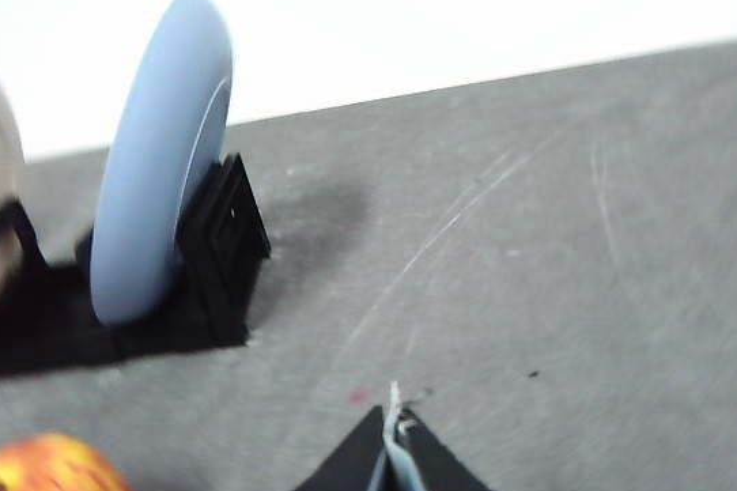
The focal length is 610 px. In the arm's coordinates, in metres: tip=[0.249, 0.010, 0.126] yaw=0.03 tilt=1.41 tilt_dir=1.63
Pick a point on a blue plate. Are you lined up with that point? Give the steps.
Blue plate: pixel (166, 147)
Going straight down, the gripper lands: below the picture
Offset right in the picture ≈ -0.102 m
Offset up in the picture ≈ 0.182 m
Picture right, in the arm's axes = (cos(yaw), sin(yaw)) = (cos(0.03), sin(0.03)) = (1.000, 0.030)
Picture up, in the arm's axes = (-sin(yaw), cos(yaw)) = (-0.030, 1.000)
Move = offset right * picture right + offset up * picture up = -0.102 * (1.000, 0.030) + 0.182 * (-0.030, 1.000) = (-0.107, 0.179) m
New position = tip + move = (0.249, 0.010) + (-0.107, 0.179) = (0.142, 0.189) m
Length of the move = sqrt((-0.107)^2 + 0.179^2) = 0.209 m
Lined up (within 0.02 m)? 0.209 >= 0.02, so no
